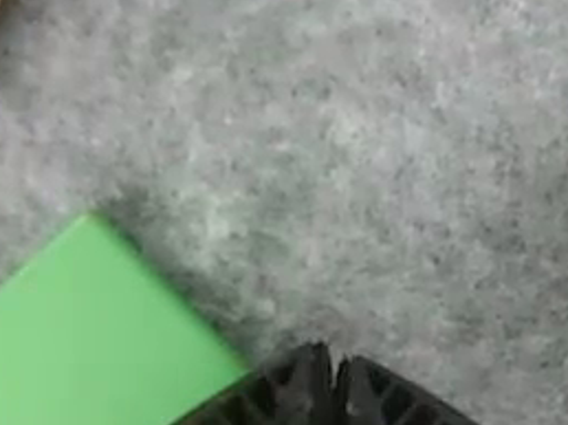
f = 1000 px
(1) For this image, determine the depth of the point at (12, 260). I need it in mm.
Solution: 128
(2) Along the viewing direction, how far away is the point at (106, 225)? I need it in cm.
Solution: 11.9
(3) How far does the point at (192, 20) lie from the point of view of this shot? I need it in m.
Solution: 0.127
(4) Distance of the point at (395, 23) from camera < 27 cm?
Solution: Yes
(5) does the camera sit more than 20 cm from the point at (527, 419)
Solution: No
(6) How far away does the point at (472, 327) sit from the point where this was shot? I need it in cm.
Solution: 13.0
